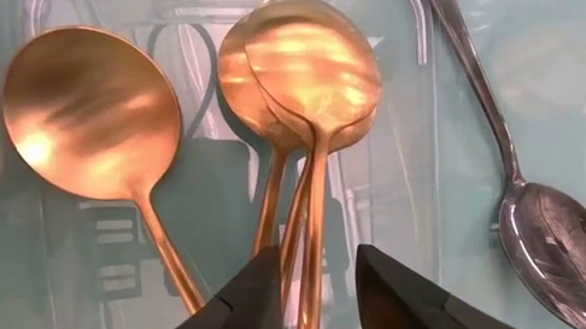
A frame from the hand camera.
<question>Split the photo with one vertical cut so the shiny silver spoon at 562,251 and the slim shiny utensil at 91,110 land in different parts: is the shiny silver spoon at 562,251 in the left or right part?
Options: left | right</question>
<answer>right</answer>
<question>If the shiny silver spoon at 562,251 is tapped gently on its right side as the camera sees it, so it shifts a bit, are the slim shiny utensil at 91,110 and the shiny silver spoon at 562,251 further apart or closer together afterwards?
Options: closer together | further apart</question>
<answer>closer together</answer>
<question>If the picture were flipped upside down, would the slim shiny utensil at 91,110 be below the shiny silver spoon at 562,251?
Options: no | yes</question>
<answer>yes</answer>
